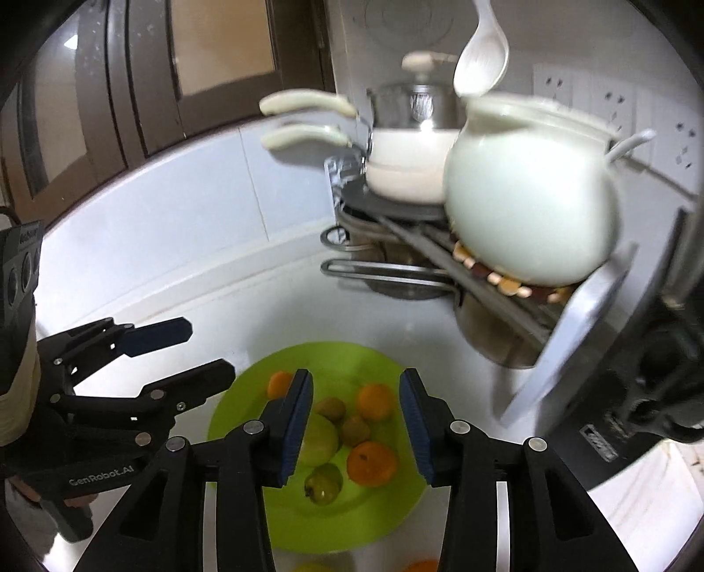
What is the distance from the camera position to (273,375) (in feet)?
0.855

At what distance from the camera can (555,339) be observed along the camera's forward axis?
0.417ft

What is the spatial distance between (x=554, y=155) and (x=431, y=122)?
0.173 metres

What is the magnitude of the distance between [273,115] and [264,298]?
1.030 feet

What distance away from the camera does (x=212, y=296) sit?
430 millimetres

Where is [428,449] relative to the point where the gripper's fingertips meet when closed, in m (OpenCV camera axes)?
(0.021, 0.008, -0.058)

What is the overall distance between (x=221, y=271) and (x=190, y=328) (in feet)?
0.977

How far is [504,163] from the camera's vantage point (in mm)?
127

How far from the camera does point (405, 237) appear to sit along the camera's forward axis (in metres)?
0.259

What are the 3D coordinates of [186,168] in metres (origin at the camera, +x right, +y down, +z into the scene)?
(-0.258, -0.204, 0.316)

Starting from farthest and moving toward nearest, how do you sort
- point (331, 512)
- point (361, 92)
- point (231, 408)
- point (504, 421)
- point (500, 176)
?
1. point (361, 92)
2. point (231, 408)
3. point (504, 421)
4. point (331, 512)
5. point (500, 176)

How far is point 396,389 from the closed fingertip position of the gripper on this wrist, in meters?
0.138

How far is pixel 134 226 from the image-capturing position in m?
0.321

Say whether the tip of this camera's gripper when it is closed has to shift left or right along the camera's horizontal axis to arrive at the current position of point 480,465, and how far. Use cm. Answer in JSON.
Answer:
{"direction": "right", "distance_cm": 3.2}

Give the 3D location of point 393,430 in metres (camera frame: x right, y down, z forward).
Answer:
(0.034, 0.117, 0.228)

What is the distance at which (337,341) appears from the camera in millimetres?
330

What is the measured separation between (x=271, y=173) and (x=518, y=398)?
0.435 metres

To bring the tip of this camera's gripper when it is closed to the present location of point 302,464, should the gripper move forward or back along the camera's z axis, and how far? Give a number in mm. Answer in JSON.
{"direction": "forward", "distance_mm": 67}

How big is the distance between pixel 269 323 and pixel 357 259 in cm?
15.0

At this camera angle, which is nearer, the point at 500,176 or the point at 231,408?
the point at 500,176

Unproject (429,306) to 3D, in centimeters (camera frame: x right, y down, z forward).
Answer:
(9.8, 0.6, 35.8)

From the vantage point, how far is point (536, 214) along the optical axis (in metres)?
0.126

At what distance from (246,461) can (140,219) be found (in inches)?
17.69

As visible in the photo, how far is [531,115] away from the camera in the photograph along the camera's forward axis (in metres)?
0.097

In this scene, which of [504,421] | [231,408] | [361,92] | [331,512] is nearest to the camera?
[331,512]

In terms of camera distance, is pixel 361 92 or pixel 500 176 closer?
pixel 500 176

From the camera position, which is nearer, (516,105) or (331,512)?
(516,105)
